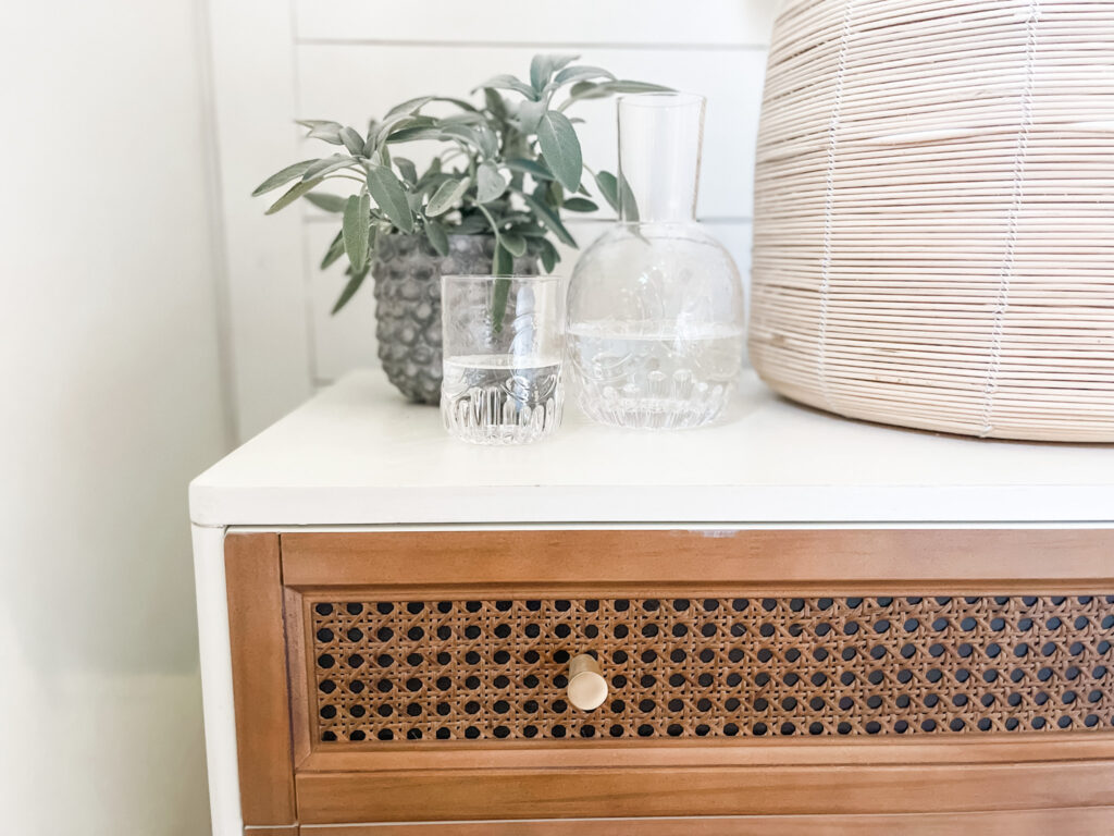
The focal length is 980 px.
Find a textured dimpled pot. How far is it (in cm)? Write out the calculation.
Location: (421, 306)
Endpoints: (392, 383), (450, 236)
Apparent size = √((450 − 392)² + (383 − 236)²) = 158 px
Actual size ≈ 9.8 cm
Depth = focal length × actual size / apparent size = 980 × 9.8 / 158 = 60.8 cm
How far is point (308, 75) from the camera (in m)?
0.778
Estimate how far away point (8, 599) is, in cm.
48.8
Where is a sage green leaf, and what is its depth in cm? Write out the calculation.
Location: (561, 148)
Endpoints: (548, 110), (574, 189)
Apparent size = √((574 − 548)² + (189 − 110)²) = 83 px
Actual size ≈ 4.5 cm
Depth = focal length × actual size / apparent size = 980 × 4.5 / 83 = 53.1 cm
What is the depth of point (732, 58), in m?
0.791
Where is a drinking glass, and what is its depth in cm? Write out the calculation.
Location: (502, 356)
Endpoints: (502, 443), (504, 278)
Apparent size = √((504 − 502)² + (443 − 278)²) = 165 px
Actual size ≈ 8.9 cm
Depth = focal length × actual size / apparent size = 980 × 8.9 / 165 = 52.9 cm
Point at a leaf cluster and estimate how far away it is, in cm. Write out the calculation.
Location: (467, 169)
Endpoints: (270, 212), (664, 88)
Apparent size = √((664 − 270)² + (212 − 88)²) = 413 px
Actual size ≈ 24.5 cm
Depth = focal length × actual size / apparent size = 980 × 24.5 / 413 = 58.1 cm
